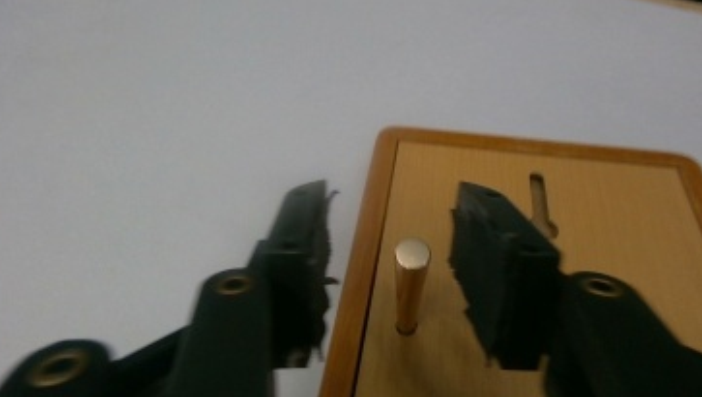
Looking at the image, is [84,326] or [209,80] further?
[209,80]

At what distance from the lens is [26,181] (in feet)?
0.65

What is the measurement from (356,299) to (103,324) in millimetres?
95

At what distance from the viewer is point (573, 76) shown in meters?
0.23

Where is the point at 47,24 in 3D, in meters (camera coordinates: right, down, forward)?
(-0.214, -0.123, 0.292)

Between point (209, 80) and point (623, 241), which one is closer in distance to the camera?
point (623, 241)

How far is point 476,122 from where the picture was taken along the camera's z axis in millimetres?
207

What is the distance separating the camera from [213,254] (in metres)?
0.17

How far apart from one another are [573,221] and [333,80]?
14.4 centimetres

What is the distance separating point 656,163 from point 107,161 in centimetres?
24.1

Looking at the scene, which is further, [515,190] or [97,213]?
[97,213]

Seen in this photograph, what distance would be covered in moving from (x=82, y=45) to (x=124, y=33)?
27 mm

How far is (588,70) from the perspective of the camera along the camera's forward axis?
0.23m

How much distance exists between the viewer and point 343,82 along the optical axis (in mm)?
232

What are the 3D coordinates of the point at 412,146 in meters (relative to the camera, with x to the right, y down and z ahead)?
(0.025, -0.021, 0.168)

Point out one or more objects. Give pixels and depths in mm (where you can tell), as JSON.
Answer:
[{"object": "short upright peg", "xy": [410, 285]}, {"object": "flat wooden block", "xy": [617, 256], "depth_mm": 143}]

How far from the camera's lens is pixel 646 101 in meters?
0.21

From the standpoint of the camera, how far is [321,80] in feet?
0.77
